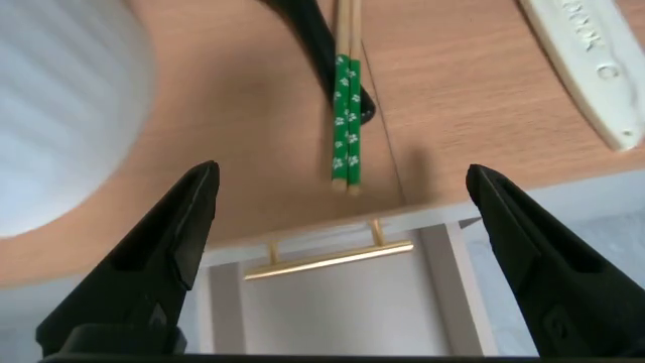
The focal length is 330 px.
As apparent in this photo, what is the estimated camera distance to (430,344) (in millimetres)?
558

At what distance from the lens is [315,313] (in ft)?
1.909

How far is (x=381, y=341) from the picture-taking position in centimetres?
56.5

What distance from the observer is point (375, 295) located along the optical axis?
23.09 inches

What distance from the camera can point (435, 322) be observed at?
56.6 centimetres

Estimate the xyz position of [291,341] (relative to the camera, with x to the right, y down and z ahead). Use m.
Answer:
(-0.051, 0.276, 0.566)

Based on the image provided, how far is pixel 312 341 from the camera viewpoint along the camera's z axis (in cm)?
57.0

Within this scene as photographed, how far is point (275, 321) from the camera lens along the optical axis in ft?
1.865

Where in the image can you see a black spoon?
(314, 40)

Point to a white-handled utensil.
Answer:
(591, 61)

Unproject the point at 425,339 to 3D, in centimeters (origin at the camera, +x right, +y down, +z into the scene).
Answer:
(18.0, 27.0, 56.2)

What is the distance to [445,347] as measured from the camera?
552 mm
